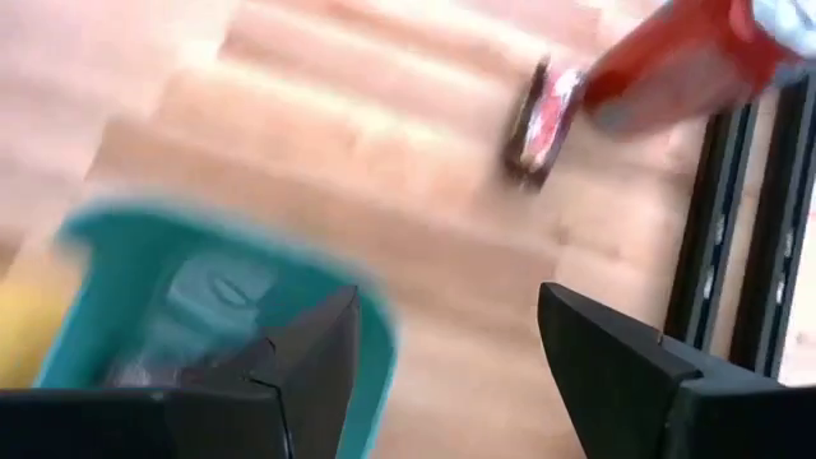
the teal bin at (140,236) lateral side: Left
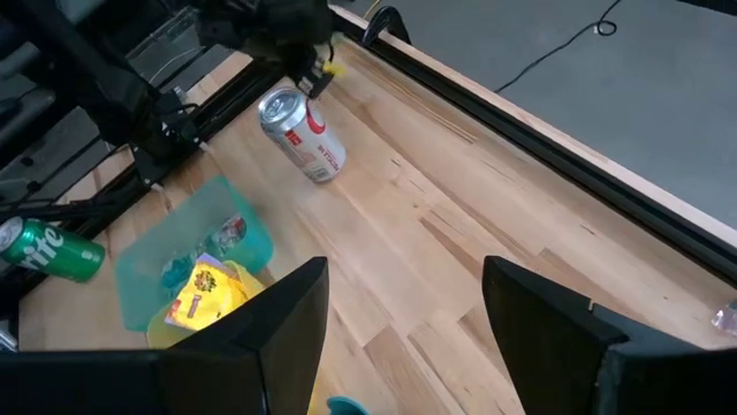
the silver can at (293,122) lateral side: Left
